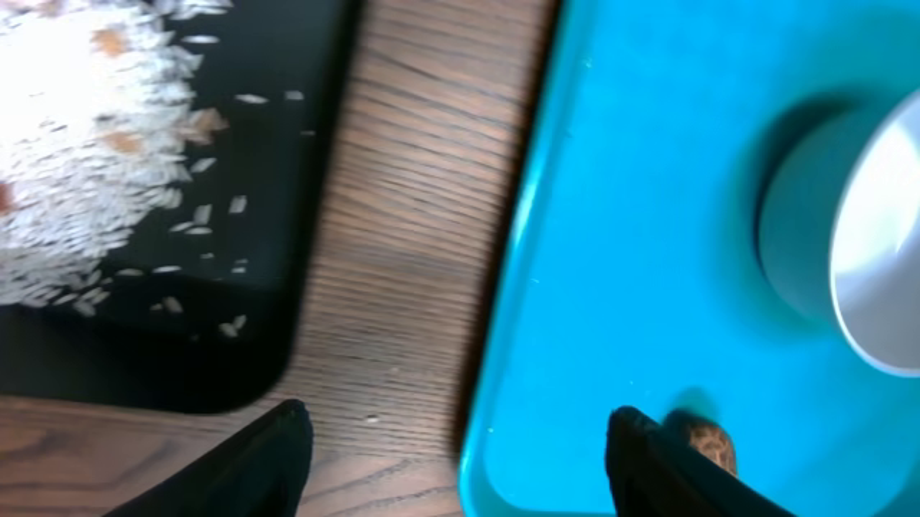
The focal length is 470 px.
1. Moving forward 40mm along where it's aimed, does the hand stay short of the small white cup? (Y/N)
Y
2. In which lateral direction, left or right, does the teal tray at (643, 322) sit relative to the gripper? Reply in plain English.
To line up with the teal tray at (643, 322), the gripper must shift right.
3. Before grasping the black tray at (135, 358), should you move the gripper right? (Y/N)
N
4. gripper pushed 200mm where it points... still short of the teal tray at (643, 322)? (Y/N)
N
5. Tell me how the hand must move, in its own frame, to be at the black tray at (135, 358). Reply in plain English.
Measured from the fingertips in the tool frame, the black tray at (135, 358) lies 115mm left, 31mm down and 61mm forward.
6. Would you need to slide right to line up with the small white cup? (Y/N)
Y
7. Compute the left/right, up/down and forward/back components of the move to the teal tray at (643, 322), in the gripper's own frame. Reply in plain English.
The TCP reaches the teal tray at (643, 322) after a tool-frame translation of 83mm right, 47mm down and 109mm forward.
